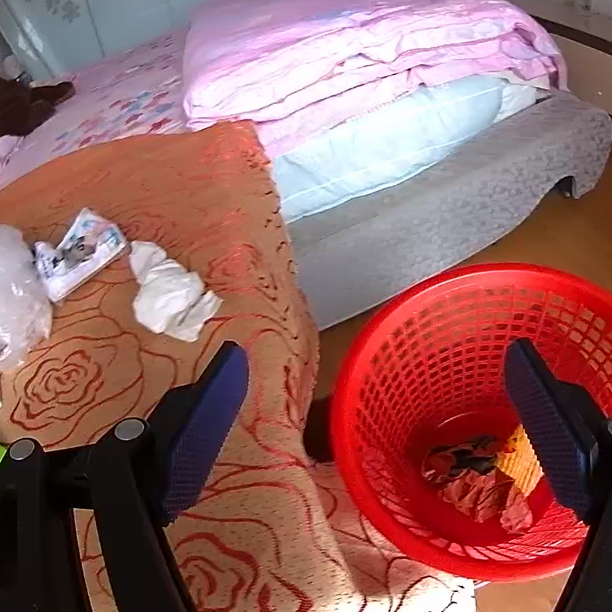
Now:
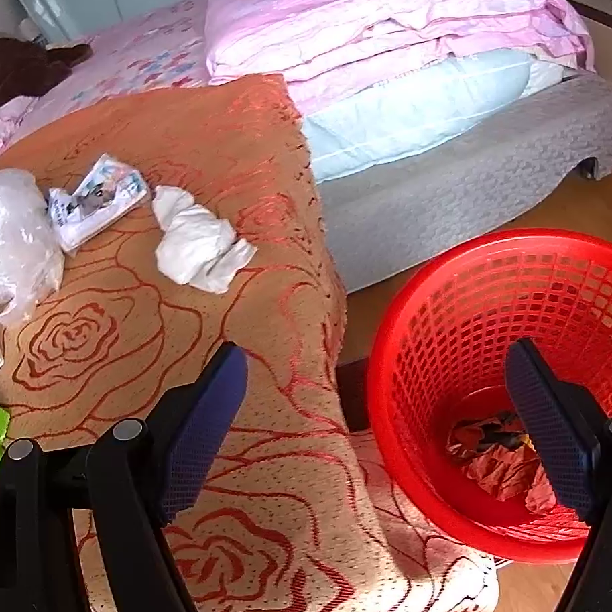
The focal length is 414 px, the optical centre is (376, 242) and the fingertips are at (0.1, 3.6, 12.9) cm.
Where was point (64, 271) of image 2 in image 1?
[52, 320]
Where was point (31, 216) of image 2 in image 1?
[20, 270]
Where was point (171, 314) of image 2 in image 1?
[149, 360]
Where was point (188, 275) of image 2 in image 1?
[162, 325]
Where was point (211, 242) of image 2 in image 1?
[182, 295]
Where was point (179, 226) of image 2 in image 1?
[153, 280]
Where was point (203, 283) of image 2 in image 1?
[176, 333]
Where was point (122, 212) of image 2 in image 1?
[102, 264]
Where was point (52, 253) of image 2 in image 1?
[41, 305]
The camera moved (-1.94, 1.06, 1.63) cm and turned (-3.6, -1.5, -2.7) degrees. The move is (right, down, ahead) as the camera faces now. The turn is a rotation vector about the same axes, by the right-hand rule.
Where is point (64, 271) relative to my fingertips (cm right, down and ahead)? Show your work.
Same point in image 1: (52, 320)
Lens distortion: too large to triangulate
Estimated depth ~ 21.5 cm
Right of the camera ~ -20.6 cm
Down from the camera ~ 1.9 cm
From the fingertips = (right, down, depth) - fingertips = (-20.6, 1.9, 21.5) - (0.1, 3.6, 12.9) = (-20.7, -1.7, 8.6) cm
Between the fingers? no
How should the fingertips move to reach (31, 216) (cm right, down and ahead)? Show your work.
Same point in image 1: (20, 270)
Lens distortion: too large to triangulate
Estimated depth ~ 17.7 cm
Right of the camera ~ -20.0 cm
Down from the camera ~ -1.5 cm
From the fingertips = (right, down, depth) - fingertips = (-20.0, -1.5, 17.7) - (0.1, 3.6, 12.9) = (-20.1, -5.1, 4.8) cm
Between the fingers? no
